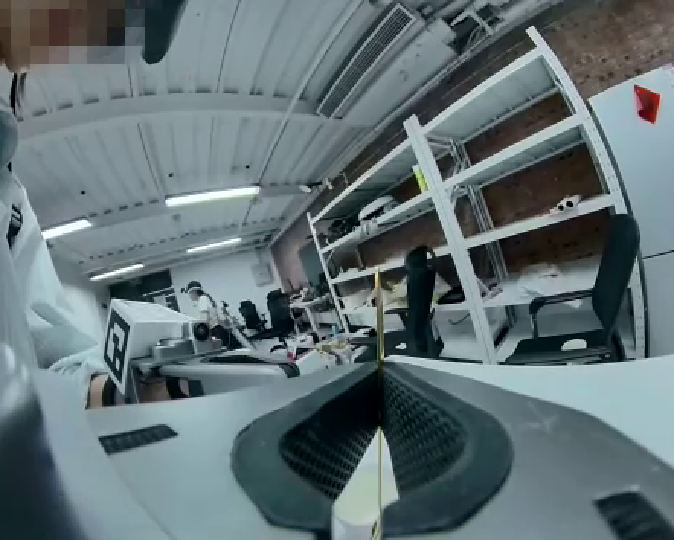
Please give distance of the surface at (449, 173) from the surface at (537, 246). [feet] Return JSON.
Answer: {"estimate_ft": 3.4}
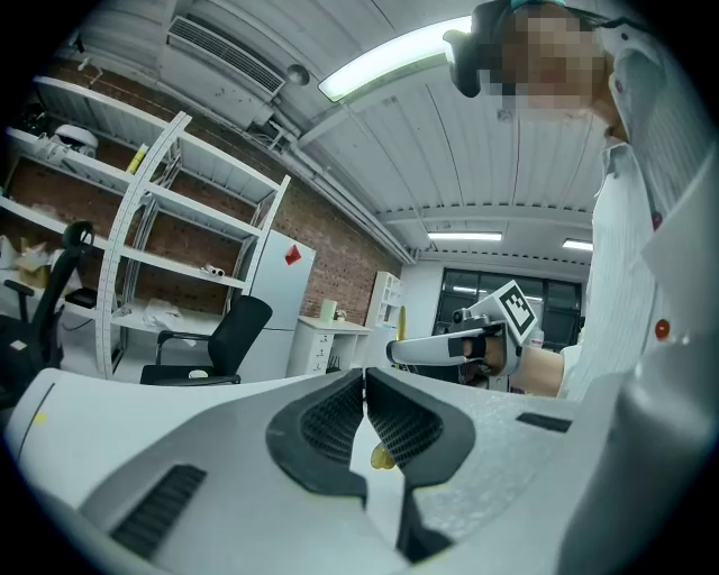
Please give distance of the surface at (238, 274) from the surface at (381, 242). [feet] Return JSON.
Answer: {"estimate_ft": 9.3}
